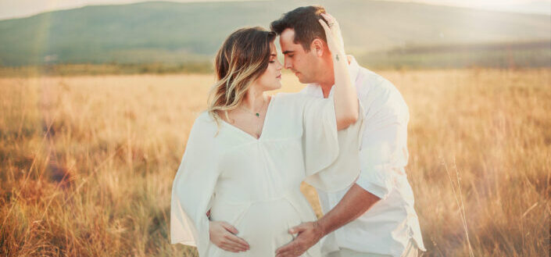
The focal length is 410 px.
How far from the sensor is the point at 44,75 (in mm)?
14016

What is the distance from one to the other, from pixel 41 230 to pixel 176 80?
16.2m

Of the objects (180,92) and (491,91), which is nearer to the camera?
(491,91)

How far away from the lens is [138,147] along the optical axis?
6.08m

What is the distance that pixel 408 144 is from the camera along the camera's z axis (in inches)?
238

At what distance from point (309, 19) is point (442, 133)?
15.3 feet

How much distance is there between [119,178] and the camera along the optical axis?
4.85 metres

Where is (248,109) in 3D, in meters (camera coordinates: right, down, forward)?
(-0.15, -0.10, 2.31)

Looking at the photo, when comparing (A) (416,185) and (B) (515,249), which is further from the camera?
(A) (416,185)

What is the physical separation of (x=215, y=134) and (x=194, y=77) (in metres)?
21.6

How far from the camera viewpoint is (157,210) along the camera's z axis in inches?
163

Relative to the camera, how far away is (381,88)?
8.06ft

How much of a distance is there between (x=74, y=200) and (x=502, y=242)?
3.90 meters

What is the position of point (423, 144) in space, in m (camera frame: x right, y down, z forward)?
(2.12, 0.23, 5.91)

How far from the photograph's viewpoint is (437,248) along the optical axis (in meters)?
3.28

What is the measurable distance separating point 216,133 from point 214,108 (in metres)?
0.16

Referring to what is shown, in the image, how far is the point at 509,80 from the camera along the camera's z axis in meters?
11.8

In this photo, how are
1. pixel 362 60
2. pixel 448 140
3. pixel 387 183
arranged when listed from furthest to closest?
1. pixel 362 60
2. pixel 448 140
3. pixel 387 183

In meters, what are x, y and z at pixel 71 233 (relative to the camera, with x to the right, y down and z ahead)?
(-1.65, 0.85, 3.33)

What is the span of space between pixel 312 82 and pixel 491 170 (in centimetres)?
297

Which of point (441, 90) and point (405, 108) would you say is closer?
point (405, 108)

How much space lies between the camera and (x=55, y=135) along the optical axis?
6766mm

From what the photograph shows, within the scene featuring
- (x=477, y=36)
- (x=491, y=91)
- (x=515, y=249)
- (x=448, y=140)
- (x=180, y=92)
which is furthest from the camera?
(x=477, y=36)
